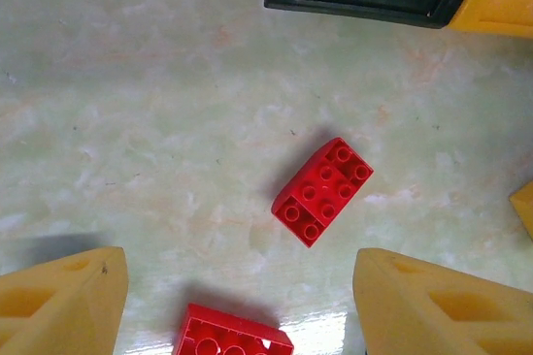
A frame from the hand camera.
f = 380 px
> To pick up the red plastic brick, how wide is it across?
3.6 centimetres
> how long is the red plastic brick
6.3 centimetres
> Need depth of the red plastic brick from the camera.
23.3 centimetres
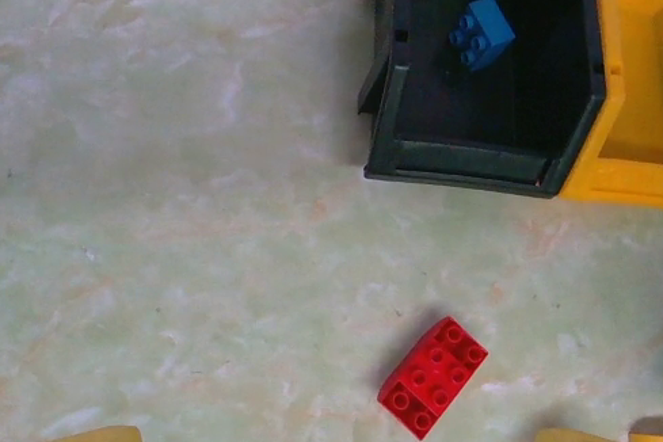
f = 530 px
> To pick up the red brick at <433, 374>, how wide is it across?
3.5 centimetres
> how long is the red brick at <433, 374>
6.2 centimetres
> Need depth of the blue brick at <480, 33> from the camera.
33.5 centimetres
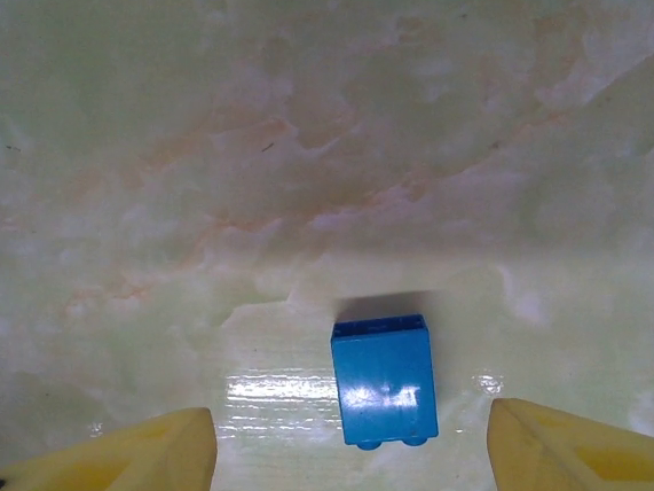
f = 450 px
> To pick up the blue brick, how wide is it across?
3.2 centimetres
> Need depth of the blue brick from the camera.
14.5 centimetres
